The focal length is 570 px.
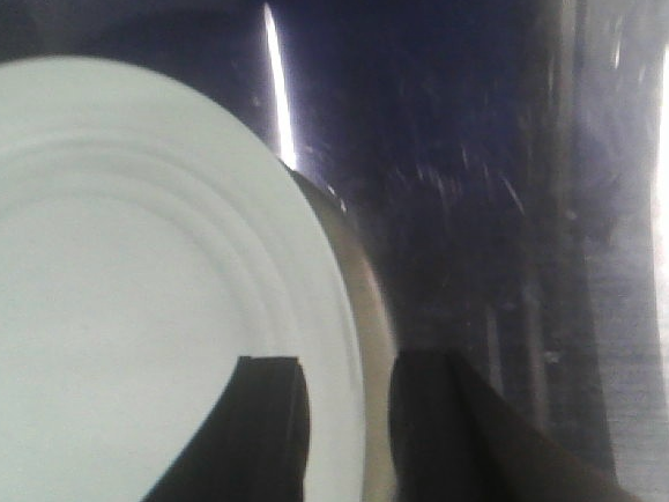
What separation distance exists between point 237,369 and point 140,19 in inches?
6.29

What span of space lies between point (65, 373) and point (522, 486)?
157 millimetres

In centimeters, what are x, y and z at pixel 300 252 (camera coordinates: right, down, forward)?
(-0.9, 0.1, 16.0)

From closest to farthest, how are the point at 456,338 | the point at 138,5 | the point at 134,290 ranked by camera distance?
the point at 456,338 → the point at 134,290 → the point at 138,5

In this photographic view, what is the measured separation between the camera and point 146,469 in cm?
17.2

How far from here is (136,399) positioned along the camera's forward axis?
176mm

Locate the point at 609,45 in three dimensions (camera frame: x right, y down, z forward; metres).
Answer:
(0.082, -0.061, 0.170)

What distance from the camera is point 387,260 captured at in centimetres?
17.2

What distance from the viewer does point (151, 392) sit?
175 mm

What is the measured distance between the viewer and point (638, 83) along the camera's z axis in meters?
0.17

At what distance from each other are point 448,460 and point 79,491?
13.9 centimetres

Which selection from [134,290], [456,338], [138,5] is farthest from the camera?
[138,5]

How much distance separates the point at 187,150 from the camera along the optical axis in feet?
0.58

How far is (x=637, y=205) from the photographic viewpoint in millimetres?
159

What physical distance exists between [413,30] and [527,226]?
75mm

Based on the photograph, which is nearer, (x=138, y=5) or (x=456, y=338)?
(x=456, y=338)

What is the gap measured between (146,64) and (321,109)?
68mm

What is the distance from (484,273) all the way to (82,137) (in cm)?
13.5

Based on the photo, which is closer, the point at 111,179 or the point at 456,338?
the point at 456,338

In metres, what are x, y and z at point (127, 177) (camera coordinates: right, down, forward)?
(-0.068, -0.024, 0.190)

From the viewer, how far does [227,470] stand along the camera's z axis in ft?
0.25

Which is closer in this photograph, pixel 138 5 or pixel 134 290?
pixel 134 290

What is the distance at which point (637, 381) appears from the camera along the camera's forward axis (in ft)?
0.49
